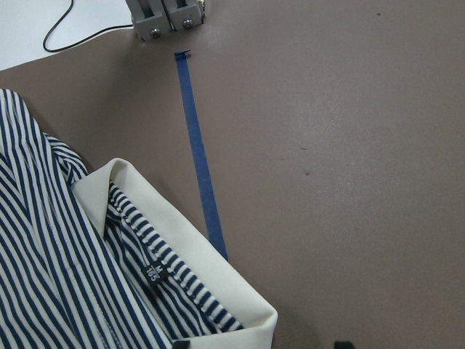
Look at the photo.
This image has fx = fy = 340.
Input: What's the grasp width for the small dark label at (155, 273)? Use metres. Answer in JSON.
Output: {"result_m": 0.014}
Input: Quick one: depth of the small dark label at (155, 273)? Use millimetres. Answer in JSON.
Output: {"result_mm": 216}
